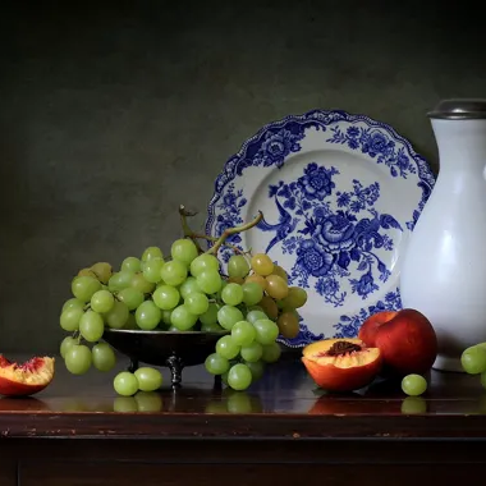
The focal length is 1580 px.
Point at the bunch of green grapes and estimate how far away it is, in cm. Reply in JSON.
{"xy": [183, 310], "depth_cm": 140.4}
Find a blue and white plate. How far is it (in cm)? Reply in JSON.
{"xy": [326, 212], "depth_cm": 173.4}
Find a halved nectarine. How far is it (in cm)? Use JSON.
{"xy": [342, 363], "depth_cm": 137.7}
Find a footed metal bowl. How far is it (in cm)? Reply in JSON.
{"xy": [164, 348], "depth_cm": 140.9}
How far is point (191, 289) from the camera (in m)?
1.412
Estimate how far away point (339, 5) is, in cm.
175.3
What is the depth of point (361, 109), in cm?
174.9
